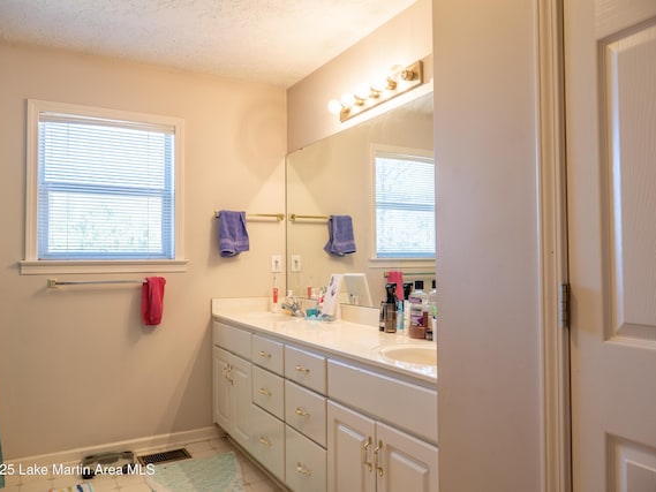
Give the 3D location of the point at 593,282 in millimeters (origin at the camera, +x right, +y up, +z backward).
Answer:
(525, -73, -949)

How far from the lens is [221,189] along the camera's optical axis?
3.30 m

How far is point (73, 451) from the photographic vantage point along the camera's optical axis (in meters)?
2.85

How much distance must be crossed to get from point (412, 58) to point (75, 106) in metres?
1.98

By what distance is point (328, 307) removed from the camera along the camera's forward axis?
2.82 m

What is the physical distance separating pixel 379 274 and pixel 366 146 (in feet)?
2.38

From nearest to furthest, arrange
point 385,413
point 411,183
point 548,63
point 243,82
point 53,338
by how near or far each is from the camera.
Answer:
point 548,63
point 385,413
point 411,183
point 53,338
point 243,82

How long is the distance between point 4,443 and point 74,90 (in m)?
2.03

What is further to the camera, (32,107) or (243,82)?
(243,82)

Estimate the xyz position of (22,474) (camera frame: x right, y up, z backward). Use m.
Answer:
(-1.66, -1.24, -2.69)

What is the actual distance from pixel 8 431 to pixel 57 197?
4.35 feet

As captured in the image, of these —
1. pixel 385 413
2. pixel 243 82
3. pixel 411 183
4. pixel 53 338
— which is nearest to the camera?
pixel 385 413

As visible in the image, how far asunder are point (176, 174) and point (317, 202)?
92 centimetres

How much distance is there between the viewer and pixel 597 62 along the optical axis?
945 millimetres

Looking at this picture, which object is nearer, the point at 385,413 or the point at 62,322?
the point at 385,413

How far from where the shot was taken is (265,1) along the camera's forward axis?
234 cm

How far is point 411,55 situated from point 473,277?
1535 mm

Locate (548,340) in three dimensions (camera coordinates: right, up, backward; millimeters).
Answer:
(461, -198, -1006)

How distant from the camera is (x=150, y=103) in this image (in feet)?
10.2

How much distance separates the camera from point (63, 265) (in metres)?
2.86

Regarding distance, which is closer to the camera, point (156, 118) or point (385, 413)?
point (385, 413)

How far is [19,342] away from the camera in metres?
2.77

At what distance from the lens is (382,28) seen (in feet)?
8.46
